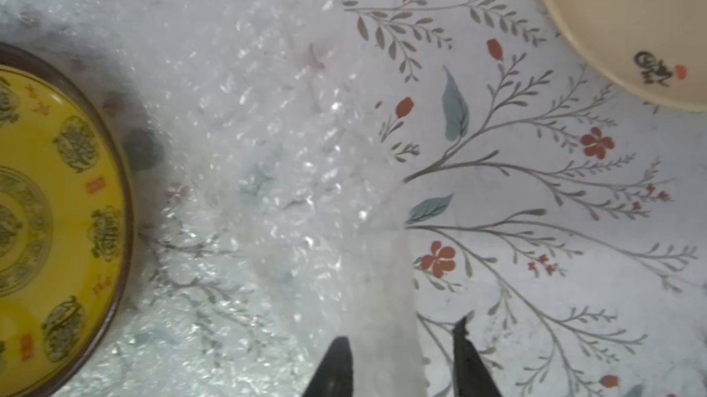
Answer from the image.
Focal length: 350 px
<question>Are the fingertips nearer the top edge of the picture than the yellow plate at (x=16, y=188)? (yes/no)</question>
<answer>No.</answer>
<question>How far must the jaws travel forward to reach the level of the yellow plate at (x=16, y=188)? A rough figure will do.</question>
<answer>Around 3 in to go.</answer>
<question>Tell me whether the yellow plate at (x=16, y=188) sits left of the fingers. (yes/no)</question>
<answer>Yes</answer>
